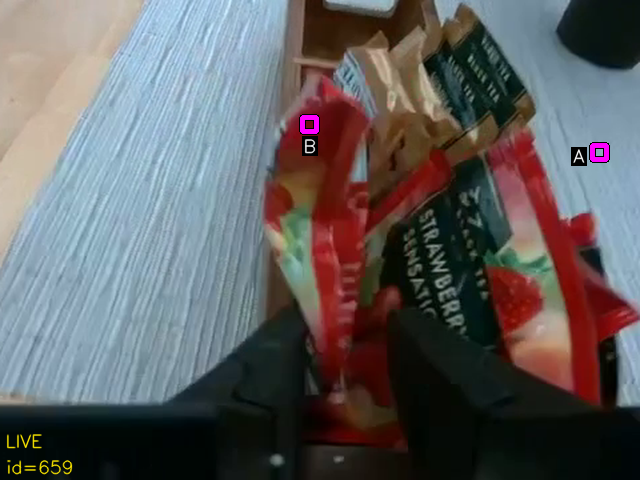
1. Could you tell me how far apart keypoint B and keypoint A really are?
23.1 cm
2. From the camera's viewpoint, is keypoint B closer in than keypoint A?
yes
